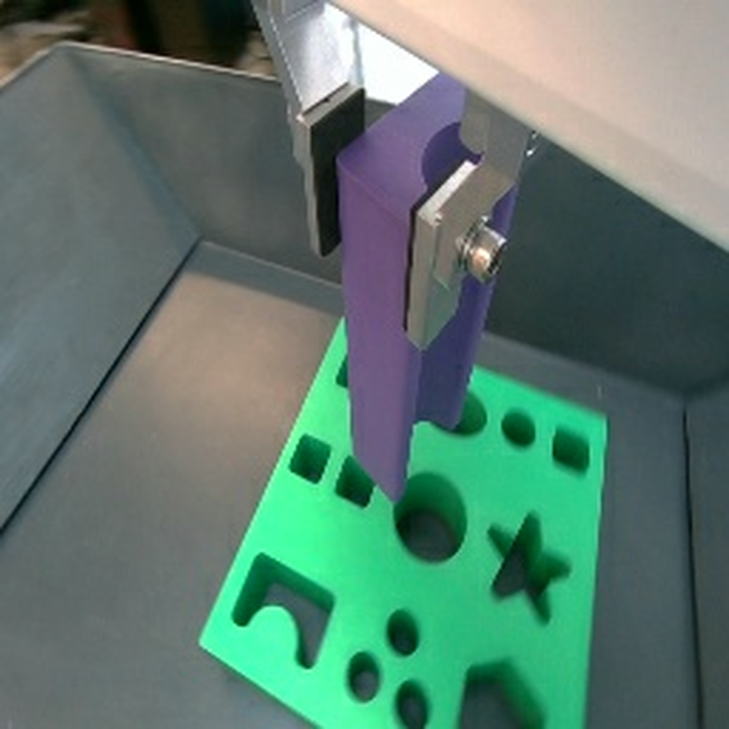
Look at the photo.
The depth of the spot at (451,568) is 30 centimeters.
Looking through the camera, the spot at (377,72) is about 50 centimeters away.
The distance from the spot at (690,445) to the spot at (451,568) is 24 centimeters.
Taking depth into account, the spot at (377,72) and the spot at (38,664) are 52 centimeters apart.
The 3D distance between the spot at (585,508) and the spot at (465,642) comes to 11 centimeters.
